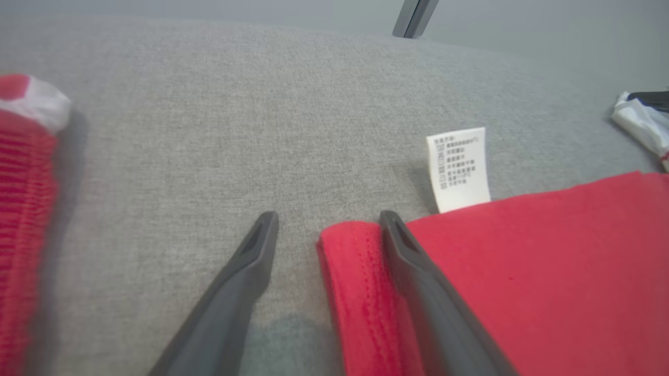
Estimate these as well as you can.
Compute the depth of the surface at <432, 338> in camera coordinates.
6.2 cm
Need the closer of the surface at <201, 210> and the surface at <585, 209> to the camera.
the surface at <201, 210>
Work out how far the surface at <291, 12> is from the camera's viewpoint.
41.7 cm
Find the depth of the surface at <334, 53>.
17.4 cm
Report the depth value at the surface at <75, 339>.
6.6 cm
Give me the depth of the surface at <254, 294>.
7.8 cm
